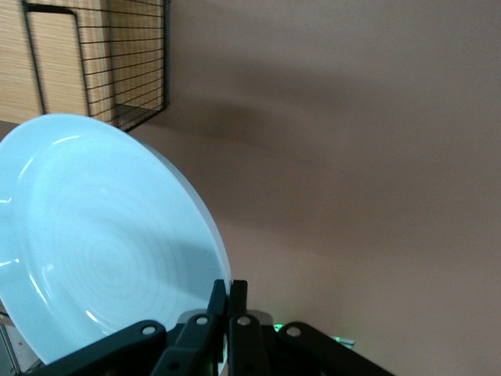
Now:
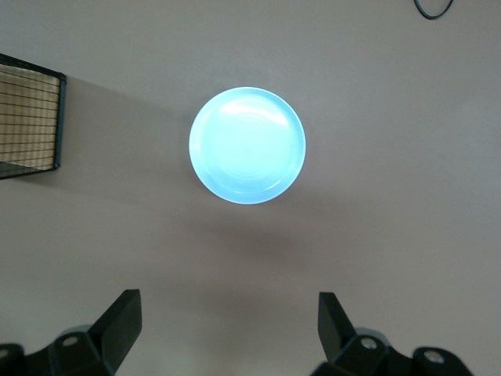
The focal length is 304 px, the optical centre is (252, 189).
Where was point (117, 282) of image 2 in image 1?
[234, 220]
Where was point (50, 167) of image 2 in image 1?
[162, 107]
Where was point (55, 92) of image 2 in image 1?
[161, 15]
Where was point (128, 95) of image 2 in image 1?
[246, 12]
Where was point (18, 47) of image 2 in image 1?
out of view
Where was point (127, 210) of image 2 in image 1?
[245, 150]
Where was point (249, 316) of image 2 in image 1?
[367, 253]
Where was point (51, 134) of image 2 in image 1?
[160, 69]
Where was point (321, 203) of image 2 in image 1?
[472, 138]
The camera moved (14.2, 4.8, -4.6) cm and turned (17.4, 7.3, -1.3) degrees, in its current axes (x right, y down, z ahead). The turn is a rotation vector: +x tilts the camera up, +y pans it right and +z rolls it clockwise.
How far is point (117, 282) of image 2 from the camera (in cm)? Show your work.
Match in image 1: (234, 220)
Lens distortion: small
Without the rotation = (234, 220) rotated by (-17.4, -7.3, 1.3) degrees = (189, 320)
Parallax in x = 189 - 117 = 72 px
Pixels from centre = 189 - 252 = -63 px
Depth = (focal length × move right - pixels from centre × move ahead) / parallax = (304 × 14.2 - (-63) × (-4.6)) / 72 = (4316.8 - 289.8) / 72 = 4027 / 72 = 55.9 cm
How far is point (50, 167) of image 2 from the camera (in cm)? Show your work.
Match in image 1: (162, 107)
Lens distortion: small
Without the rotation = (162, 107) rotated by (-17.4, -7.3, 1.3) degrees = (123, 197)
Parallax in x = 123 - 50 = 73 px
Pixels from centre = 123 - 252 = -129 px
Depth = (focal length × move right - pixels from centre × move ahead) / parallax = (304 × 14.2 - (-129) × (-4.6)) / 73 = (4316.8 - 593.4) / 73 = 3723.4 / 73 = 51.0 cm
